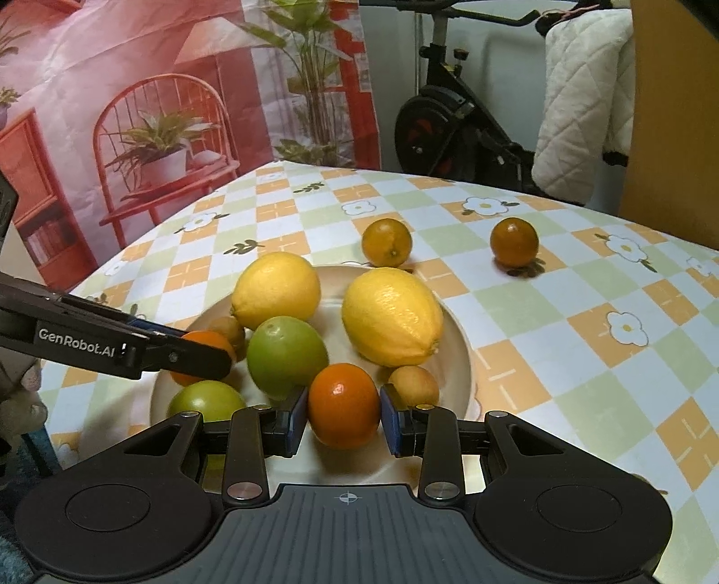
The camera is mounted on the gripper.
Operator: Give me the direct distance from the spot at pixel <277, 55> to the tablecloth seen at <562, 315>. A rough figure will do. Answer in a sentence.
Robot: The vector from the spot at pixel <277, 55> to the tablecloth seen at <562, 315> has a length of 102 cm.
Operator: How far is the spot at pixel <334, 226> from the spot at pixel <453, 343>? A rough figure will do. Answer in a sentence.
Robot: The estimated distance from the spot at pixel <453, 343> to the spot at pixel <334, 226> is 23 cm.
Operator: Could you estimate how far the tablecloth seen at <562, 315> is from the camera? A rough figure will do. Answer in a sentence.
Robot: Along the camera's viewing axis, the tablecloth seen at <562, 315> is 22 cm out.
Operator: Give the 3D distance separating the spot at pixel <396, 414> and the spot at pixel <536, 443>. A rough figure will do. Answer in a sentence.
Robot: The distance from the spot at pixel <396, 414> to the spot at pixel <536, 443> is 5 cm.
Operator: what is distance between the spot at pixel <486, 144> and the spot at pixel <351, 241>
A rough figure will do. Answer in a sentence.
Robot: The distance of the spot at pixel <486, 144> from the spot at pixel <351, 241> is about 70 cm.
